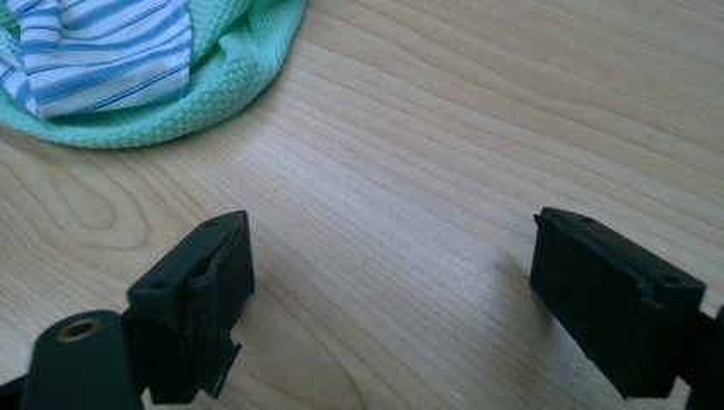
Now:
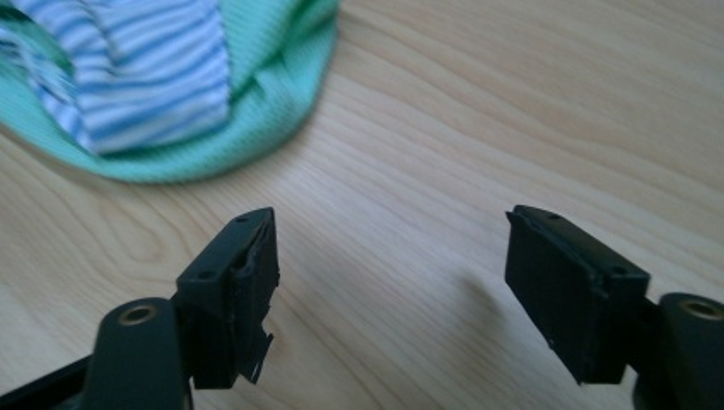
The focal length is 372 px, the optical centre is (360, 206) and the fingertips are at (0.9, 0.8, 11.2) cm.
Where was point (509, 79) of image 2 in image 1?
[484, 43]
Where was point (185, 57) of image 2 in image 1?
[143, 21]
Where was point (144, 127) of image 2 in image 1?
[97, 91]
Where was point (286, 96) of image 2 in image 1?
[250, 60]
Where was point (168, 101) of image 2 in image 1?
[124, 65]
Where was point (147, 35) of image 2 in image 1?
out of view
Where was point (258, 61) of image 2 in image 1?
[221, 25]
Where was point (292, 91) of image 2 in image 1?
[258, 56]
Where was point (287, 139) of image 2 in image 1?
[251, 103]
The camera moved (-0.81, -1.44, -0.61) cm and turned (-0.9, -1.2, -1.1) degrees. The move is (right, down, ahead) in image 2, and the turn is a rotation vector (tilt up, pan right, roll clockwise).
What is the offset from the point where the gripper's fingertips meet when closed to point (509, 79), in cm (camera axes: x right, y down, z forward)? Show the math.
Same point in image 1: (484, 43)
Lens distortion: small
With the camera's turn undone = (484, 43) rotated by (0.9, 1.2, 1.1) degrees = (497, 37)
Disparity in y = 37 - 79 = -42 px
Pixels from centre = 37 - 206 = -169 px
Depth = (focal length * move down - pixels from centre * move ahead) / disparity = (372 * (-1.44) - (-169) * (-0.61)) / (-42) = (-535.68 - 103.09) / (-42) = -638.77 / (-42) = 15.2 cm
Right of the camera = (x - centre x) * depth / focal length = (509 - 360) * 15.2 / 372 = 6.1 cm
Down from the camera = (y - centre y) * depth / focal length = (79 - 206) * 15.2 / 372 = -5.2 cm
From the fingertips = (right, down, depth) - fingertips = (6.1, -5.2, 15.2) - (0.9, 0.8, 11.2) = (5.2, -6.0, 4.0) cm
Between the fingers? no
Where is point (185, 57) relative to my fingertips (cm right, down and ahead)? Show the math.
Same point in image 1: (143, 21)
Lens distortion: small
With the camera's turn undone = (143, 21) rotated by (0.9, 1.2, 1.1) degrees = (155, 12)
Disparity in y = 12 - 57 = -45 px
Pixels from centre = 12 - 206 = -194 px
Depth = (focal length * move down - pixels from centre * move ahead) / disparity = (372 * (-1.44) - (-194) * (-0.61)) / (-45) = (-535.68 - 118.34) / (-45) = -654.02 / (-45) = 14.5 cm
Right of the camera = (x - centre x) * depth / focal length = (185 - 360) * 14.5 / 372 = -6.8 cm
Down from the camera = (y - centre y) * depth / focal length = (57 - 206) * 14.5 / 372 = -5.8 cm
From the fingertips = (right, down, depth) - fingertips = (-6.8, -5.8, 14.5) - (0.9, 0.8, 11.2) = (-7.7, -6.6, 3.3) cm
Between the fingers? no
